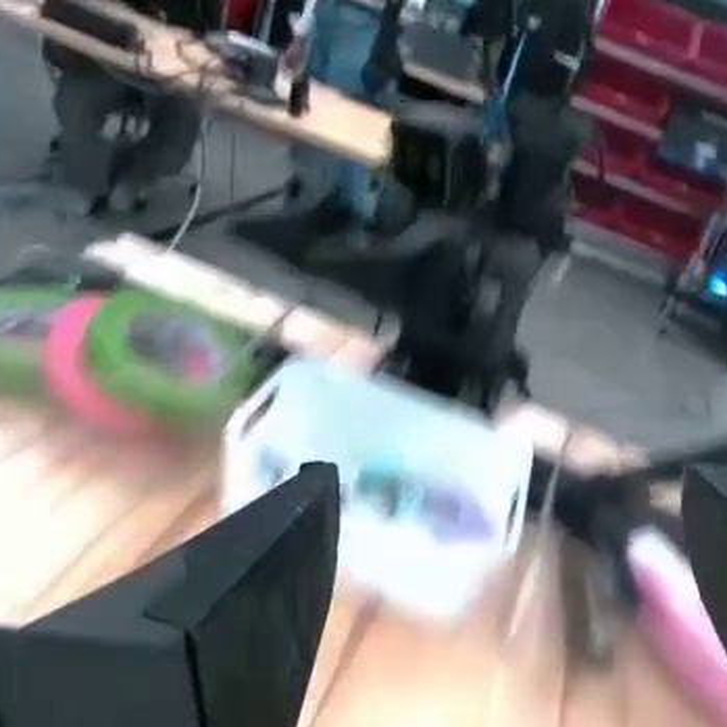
Q1. How far does the white tray seen at column 388, row 490 sit to either side of the jaws? [cm] Round it.
A1. 6 left

Q2. What is the forward (approach-axis) distance from the jaw tips to the white tray seen at column 388, row 490? [cm] Round it.
A2. 37

